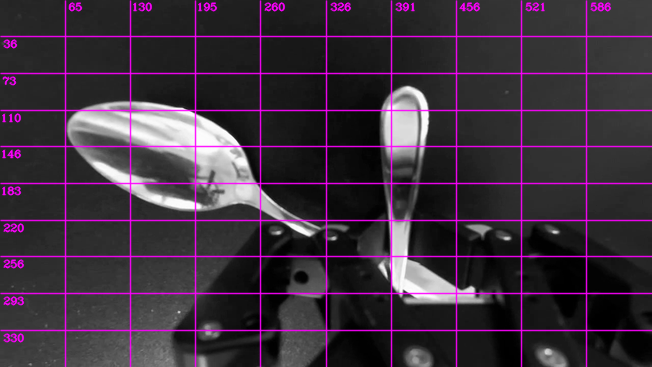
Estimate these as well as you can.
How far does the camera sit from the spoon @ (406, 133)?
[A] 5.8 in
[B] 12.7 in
A
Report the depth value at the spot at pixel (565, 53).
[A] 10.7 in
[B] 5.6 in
B
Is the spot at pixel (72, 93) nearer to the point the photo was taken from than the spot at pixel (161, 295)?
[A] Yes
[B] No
A
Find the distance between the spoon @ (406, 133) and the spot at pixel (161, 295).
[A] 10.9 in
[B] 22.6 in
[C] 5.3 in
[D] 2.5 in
C
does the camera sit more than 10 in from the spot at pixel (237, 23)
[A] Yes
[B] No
B
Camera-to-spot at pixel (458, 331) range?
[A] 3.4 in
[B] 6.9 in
A
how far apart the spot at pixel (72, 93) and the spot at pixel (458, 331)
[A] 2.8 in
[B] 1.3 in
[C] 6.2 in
C
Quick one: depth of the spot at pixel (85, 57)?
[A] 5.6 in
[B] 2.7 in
A
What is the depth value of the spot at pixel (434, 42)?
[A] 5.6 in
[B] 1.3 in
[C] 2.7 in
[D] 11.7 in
A
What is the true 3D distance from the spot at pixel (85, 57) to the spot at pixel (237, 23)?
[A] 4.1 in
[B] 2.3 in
B
